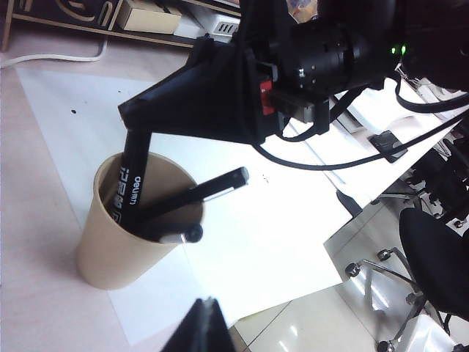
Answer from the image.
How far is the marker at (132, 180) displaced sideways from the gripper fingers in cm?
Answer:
left by 6.2
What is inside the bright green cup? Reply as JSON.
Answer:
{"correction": "the cup is beige, not green", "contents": "black stick-like items"}
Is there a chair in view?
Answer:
Yes, on the right.
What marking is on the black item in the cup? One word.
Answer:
Lettering
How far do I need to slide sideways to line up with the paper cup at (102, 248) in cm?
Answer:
left by 7.6
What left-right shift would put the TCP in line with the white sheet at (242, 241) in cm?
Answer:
right by 0.9
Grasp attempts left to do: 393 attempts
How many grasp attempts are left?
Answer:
There are 393 grasp attempts left.
